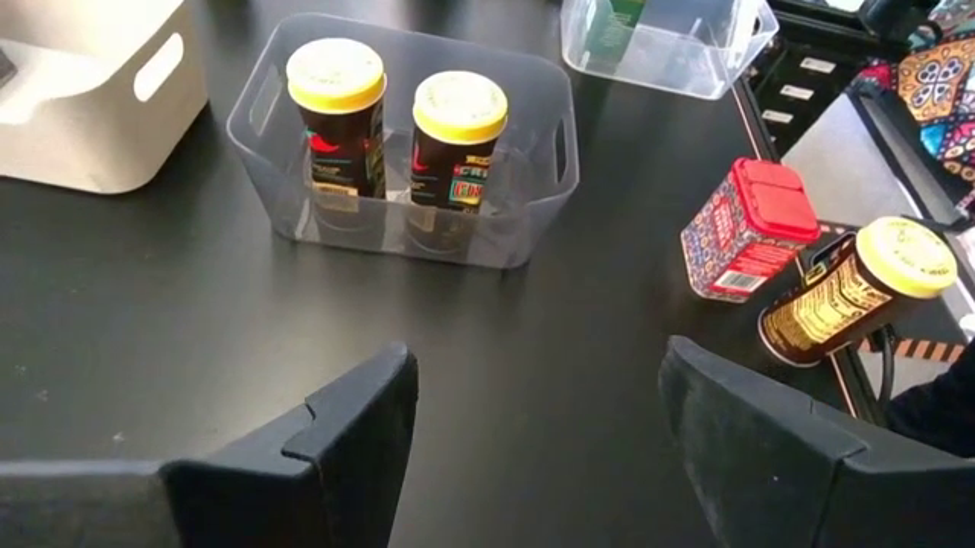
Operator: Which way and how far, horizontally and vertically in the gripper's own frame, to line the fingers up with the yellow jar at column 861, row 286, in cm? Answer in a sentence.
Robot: The in-plane displacement from the gripper axis to the yellow jar at column 861, row 286 amounts to 20.0cm right and 4.4cm down.
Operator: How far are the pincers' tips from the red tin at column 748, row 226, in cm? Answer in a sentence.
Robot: From the end effector fingertips to the red tin at column 748, row 226 it is 25.4cm.
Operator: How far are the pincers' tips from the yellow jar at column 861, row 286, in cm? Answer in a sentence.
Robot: From the end effector fingertips to the yellow jar at column 861, row 286 it is 26.3cm.
